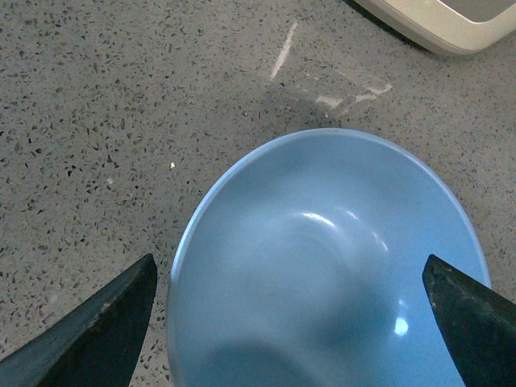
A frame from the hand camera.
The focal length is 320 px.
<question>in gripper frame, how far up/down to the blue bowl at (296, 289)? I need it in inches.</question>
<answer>down by 1.7 in</answer>
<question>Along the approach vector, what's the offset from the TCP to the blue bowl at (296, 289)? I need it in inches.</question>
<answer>1.3 in</answer>
